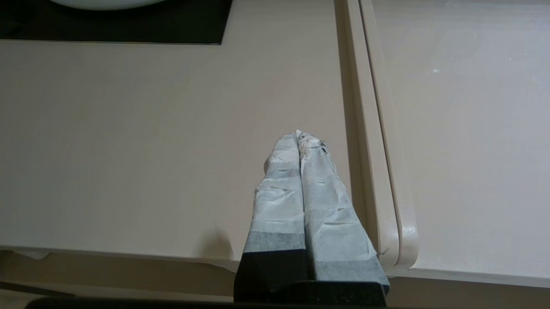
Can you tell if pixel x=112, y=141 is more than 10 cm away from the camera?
yes
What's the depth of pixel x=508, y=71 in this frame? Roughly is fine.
33 cm
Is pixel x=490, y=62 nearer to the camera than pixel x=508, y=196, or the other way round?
pixel x=508, y=196
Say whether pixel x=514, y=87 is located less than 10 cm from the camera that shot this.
no
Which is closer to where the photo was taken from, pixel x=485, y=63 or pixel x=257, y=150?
pixel x=257, y=150
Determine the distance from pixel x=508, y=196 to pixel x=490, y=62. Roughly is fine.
18 cm
